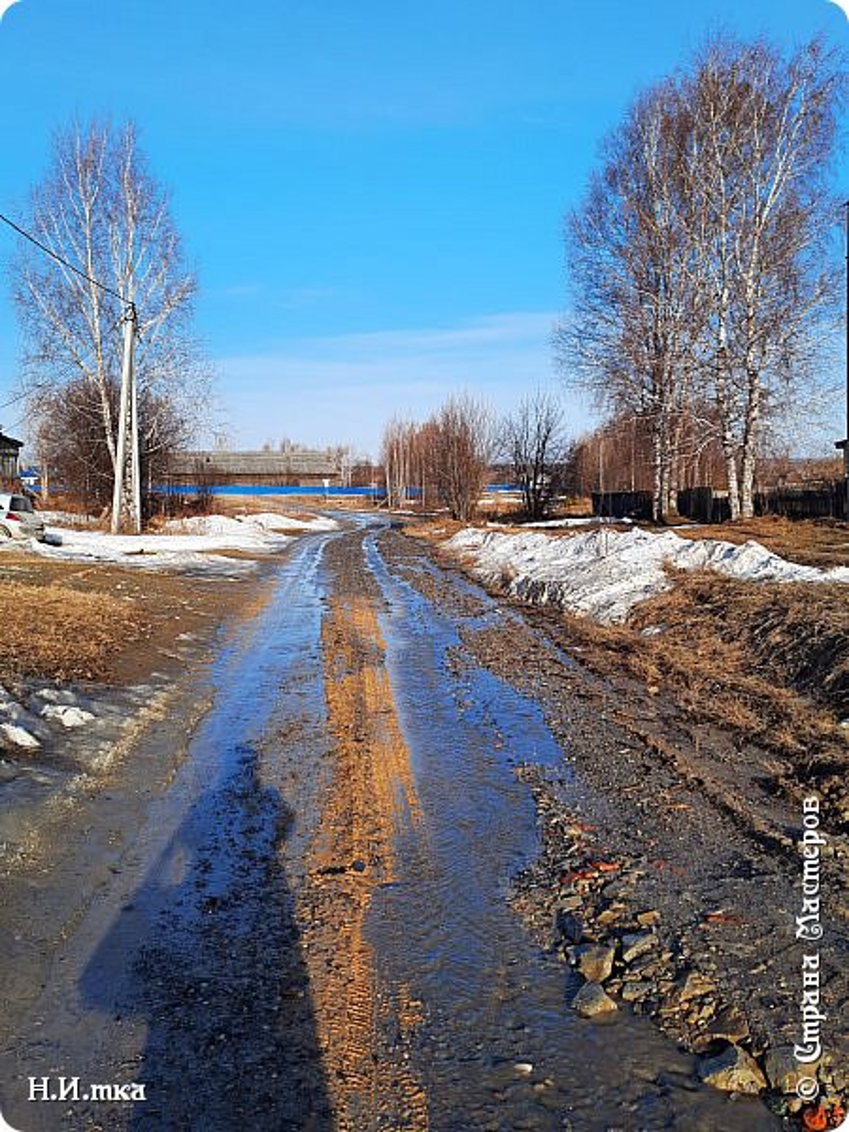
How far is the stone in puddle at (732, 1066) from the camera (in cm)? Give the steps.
Edge pixels: (698, 1072), (762, 1072)
Physical size ≈ 19.7 cm
Apparent size = 762 − 698 = 64 px
Focal length ≈ 840 px
Depth = focal length × physical size ÷ apparent size = 840 × 19.7 ÷ 64 = 258.6 cm
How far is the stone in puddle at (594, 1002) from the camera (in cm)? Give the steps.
Edge pixels: (585, 983), (610, 1014)
Physical size ≈ 14.2 cm
Apparent size = √((610 − 585)² + (1014 − 983)²) = 40 px
Depth = focal length × physical size ÷ apparent size = 840 × 14.2 ÷ 40 = 298.2 cm
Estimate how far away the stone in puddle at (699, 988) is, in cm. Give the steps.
Edge pixels: (680, 988), (716, 988)
Physical size ≈ 12.9 cm
Apparent size = 716 − 680 = 36 px
Depth = focal length × physical size ÷ apparent size = 840 × 12.9 ÷ 36 = 301.0 cm
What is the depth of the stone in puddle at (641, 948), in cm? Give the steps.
Edge pixels: (621, 957), (657, 938)
Physical size ≈ 16.0 cm
Apparent size = √((657 − 621)² + (957 − 938)²) = 41 px
Depth = focal length × physical size ÷ apparent size = 840 × 16.0 ÷ 41 = 327.8 cm
